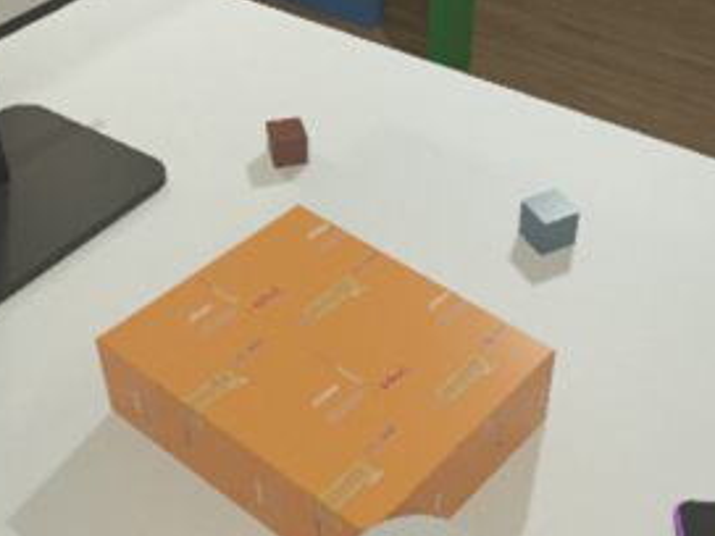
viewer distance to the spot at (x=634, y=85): 246.8 cm
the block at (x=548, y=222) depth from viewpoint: 77.5 cm
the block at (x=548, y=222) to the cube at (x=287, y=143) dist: 21.6 cm
